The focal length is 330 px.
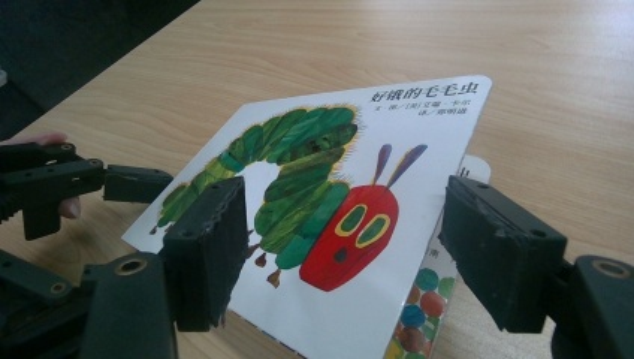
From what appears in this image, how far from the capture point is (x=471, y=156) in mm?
174

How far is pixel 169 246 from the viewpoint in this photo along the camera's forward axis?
0.067m

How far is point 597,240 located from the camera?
141 millimetres

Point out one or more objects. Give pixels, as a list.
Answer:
- coloured pages [419,298]

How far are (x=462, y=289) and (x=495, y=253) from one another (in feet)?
0.263

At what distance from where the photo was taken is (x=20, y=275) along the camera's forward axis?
0.134m

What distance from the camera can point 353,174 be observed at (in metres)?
0.134

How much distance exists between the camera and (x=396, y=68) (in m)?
0.258

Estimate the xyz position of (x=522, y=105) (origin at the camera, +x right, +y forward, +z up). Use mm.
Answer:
(128, 200, 46)

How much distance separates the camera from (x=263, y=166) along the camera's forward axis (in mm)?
179

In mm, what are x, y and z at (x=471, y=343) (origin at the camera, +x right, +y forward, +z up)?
(62, 129, -66)

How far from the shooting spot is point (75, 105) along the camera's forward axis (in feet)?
1.248

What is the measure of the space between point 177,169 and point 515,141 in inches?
9.09

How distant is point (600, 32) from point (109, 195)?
1.144 ft

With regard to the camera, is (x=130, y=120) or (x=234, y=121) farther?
(x=130, y=120)

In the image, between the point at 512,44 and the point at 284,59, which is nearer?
the point at 512,44

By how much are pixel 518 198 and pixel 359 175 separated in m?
0.091

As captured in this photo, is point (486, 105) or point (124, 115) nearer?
point (486, 105)
